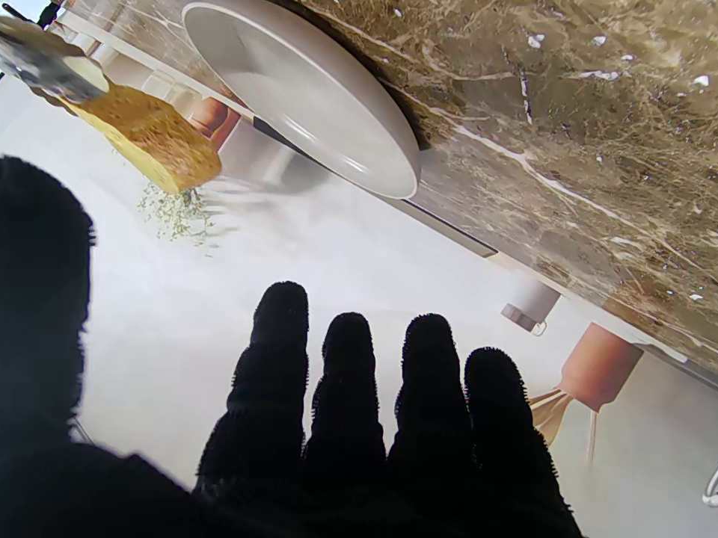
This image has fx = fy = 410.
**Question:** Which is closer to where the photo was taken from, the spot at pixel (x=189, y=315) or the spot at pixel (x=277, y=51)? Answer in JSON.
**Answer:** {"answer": "spot at pixel (x=277, y=51)"}

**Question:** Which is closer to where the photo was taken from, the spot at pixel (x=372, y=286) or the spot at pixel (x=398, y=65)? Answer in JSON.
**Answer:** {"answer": "spot at pixel (x=398, y=65)"}

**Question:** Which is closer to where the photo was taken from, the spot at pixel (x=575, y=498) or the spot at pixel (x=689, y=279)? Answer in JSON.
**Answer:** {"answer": "spot at pixel (x=689, y=279)"}

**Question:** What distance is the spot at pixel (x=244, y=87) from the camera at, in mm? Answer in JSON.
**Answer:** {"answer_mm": 428}

